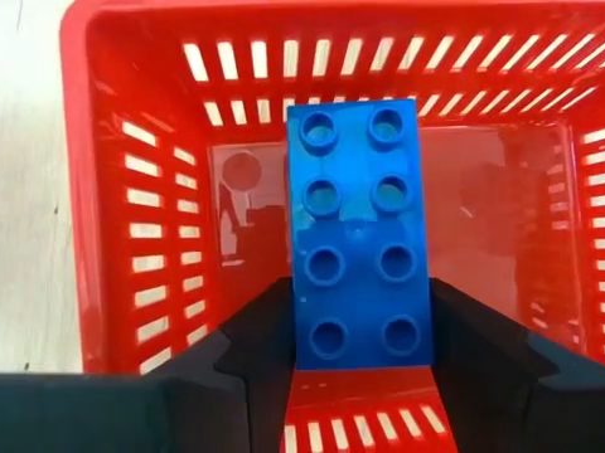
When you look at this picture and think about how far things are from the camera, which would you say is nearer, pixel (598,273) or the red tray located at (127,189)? the red tray located at (127,189)
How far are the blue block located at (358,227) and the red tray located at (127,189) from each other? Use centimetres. 5 centimetres
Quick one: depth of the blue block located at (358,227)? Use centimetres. 10 centimetres
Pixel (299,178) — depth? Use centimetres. 10 centimetres
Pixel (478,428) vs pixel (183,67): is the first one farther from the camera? no
